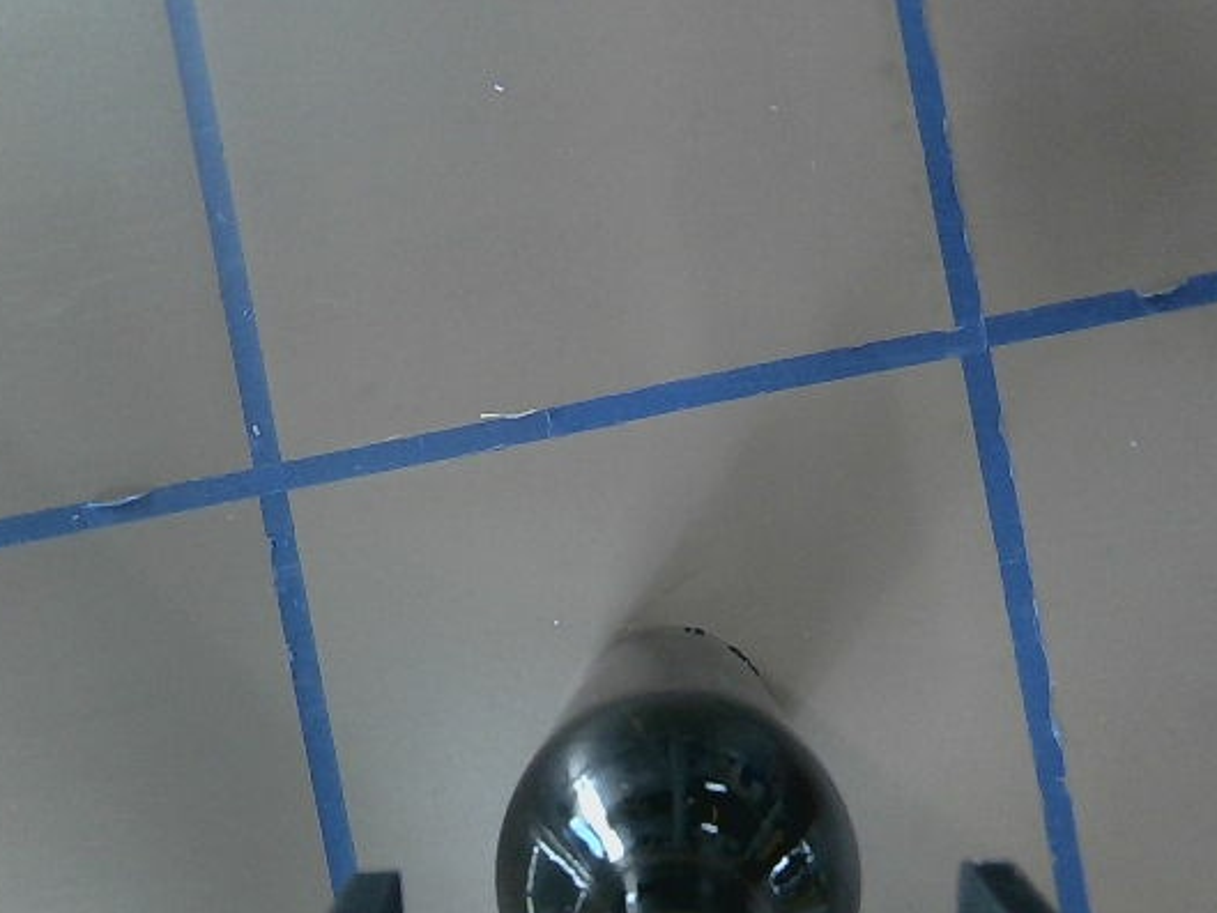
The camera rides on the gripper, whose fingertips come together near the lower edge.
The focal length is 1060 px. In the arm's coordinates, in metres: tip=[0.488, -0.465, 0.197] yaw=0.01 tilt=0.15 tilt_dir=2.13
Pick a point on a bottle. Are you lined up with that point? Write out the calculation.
Bottle: pixel (675, 845)
Spot straight below the gripper: (676, 903)
Offset right in the picture ≈ -0.001 m
Offset up in the picture ≈ 0.002 m
Picture right, in the arm's axes = (cos(yaw), sin(yaw)) = (cos(0.01), sin(0.01)) = (1.000, 0.010)
Picture up, in the arm's axes = (-sin(yaw), cos(yaw)) = (-0.010, 1.000)
Move = offset right × picture right + offset up × picture up = -0.001 × (1.000, 0.010) + 0.002 × (-0.010, 1.000) = (-0.001, 0.002) m
Goal = tip + move = (0.488, -0.465) + (-0.001, 0.002) = (0.487, -0.463) m
Distance to move = √((-0.001)² + 0.002²) = 0.002 m
Lined up (within 0.02 m)? 0.002 < 0.02, so yes
